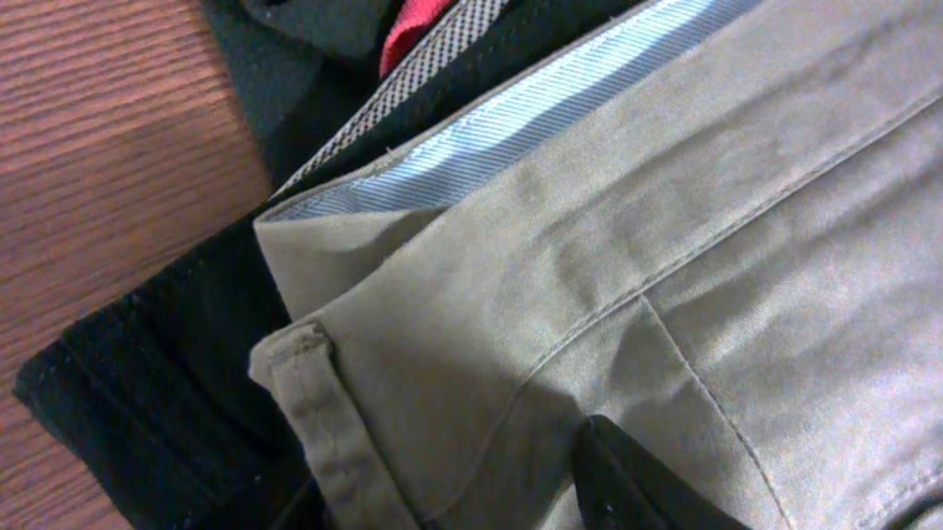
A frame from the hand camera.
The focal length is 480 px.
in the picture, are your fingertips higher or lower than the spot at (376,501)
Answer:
Higher.
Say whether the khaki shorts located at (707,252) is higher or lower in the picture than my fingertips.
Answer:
Higher.
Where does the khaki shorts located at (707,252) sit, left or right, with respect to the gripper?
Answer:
Right.
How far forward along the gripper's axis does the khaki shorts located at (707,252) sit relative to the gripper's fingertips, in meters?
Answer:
0.027 m.
